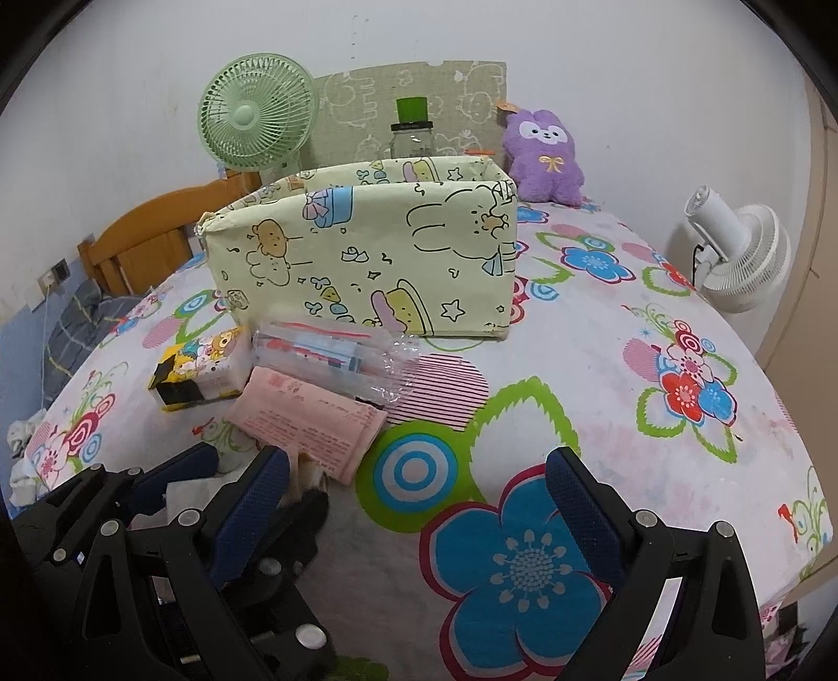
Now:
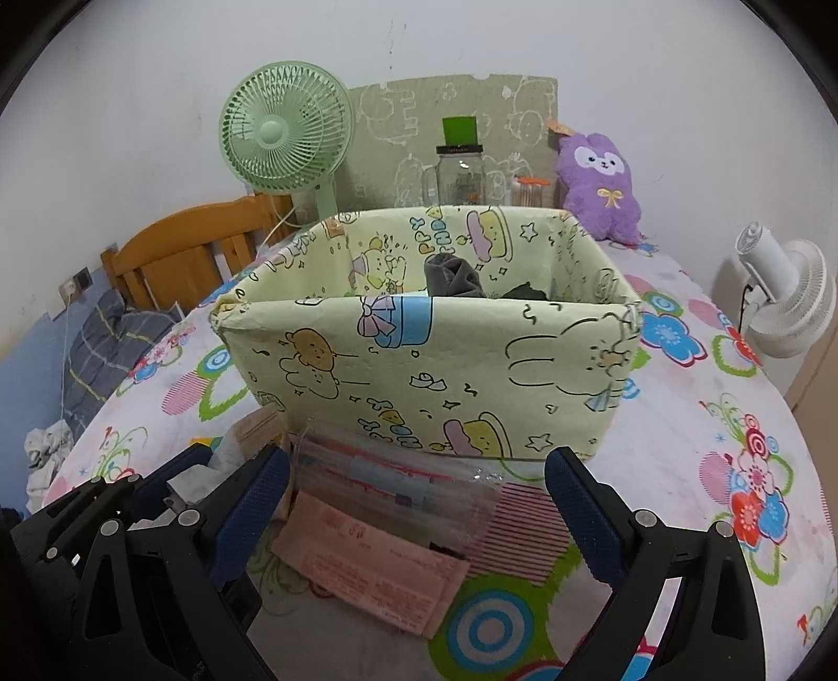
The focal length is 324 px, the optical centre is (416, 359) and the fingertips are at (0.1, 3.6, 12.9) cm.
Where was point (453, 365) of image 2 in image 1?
[371, 237]
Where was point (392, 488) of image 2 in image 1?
[326, 352]
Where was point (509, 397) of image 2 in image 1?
[418, 263]
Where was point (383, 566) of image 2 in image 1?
[312, 413]
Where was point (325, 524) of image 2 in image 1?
[270, 385]
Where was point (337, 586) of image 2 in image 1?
[272, 435]
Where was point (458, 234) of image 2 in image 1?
[396, 181]
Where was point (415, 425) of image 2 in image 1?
[349, 301]
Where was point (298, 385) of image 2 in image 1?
[259, 277]
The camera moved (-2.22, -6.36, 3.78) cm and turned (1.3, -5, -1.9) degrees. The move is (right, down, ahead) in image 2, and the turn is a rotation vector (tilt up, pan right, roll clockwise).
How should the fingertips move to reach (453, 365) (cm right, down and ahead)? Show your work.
Same point in image 1: (371, 237)
Lens distortion: too large to triangulate
Estimated depth ~ 12.6 cm
Right of the camera = (x - centre x) * depth / focal length = (453 - 416) * 12.6 / 324 = 1.4 cm
Down from the camera = (y - centre y) * depth / focal length = (365 - 359) * 12.6 / 324 = 0.2 cm
From the fingertips = (right, down, depth) - fingertips = (1.4, 0.2, 12.6) - (0.1, 3.6, 12.9) = (1.3, -3.4, -0.3) cm
Between the fingers? no
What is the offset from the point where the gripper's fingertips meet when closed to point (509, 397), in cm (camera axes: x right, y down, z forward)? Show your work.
Same point in image 1: (418, 263)
Lens distortion: small
Corrected for the turn = (418, 263) rotated by (-1.3, 5, 1.9) degrees = (449, 271)
Shift in y = 271 - 397 = -126 px
Pixels from centre = 271 - 359 = -88 px
Depth = (focal length * move down - pixels from centre * move ahead) / shift = (324 * (-6.36) - (-88) * 3.78) / (-126) = (-2060.64 - (-332.64)) / (-126) = -1728 / (-126) = 13.7 cm
Right of the camera ~ 4.1 cm
Down from the camera ~ 1.7 cm
From the fingertips = (right, down, depth) - fingertips = (4.1, 1.7, 13.7) - (0.1, 3.6, 12.9) = (4.0, -1.9, 0.8) cm
Between the fingers? maybe
